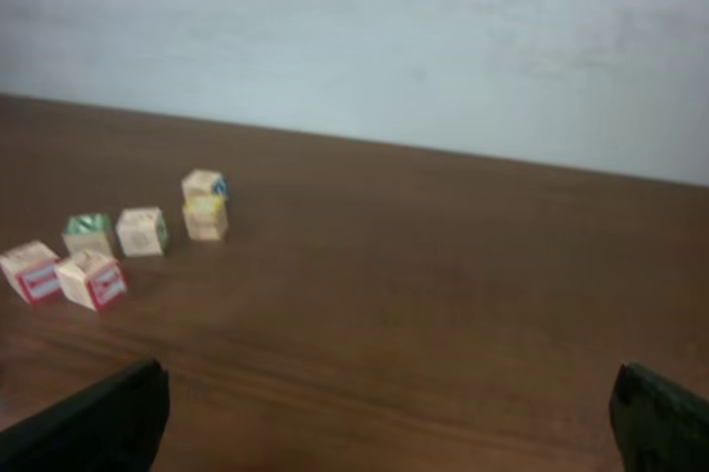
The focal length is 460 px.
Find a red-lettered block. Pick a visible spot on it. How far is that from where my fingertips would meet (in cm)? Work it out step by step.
Where the fingertips would meet: at (386, 384), depth ≈ 9.5 cm
Red-lettered block: at (29, 260), depth ≈ 34.1 cm
Ahead = object depth - fingertip depth = 34.1 - 9.5 = 24.6 cm
Right of the fingertips ≈ -26.9 cm
Down from the fingertips ≈ -0.1 cm
Distance = √(ahead² + right² + down²) = √(24.6² + (-26.9)² + (-0.1)²) = 36.5 cm
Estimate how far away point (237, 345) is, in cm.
32.4
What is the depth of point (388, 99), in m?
0.622
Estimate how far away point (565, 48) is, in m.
0.545
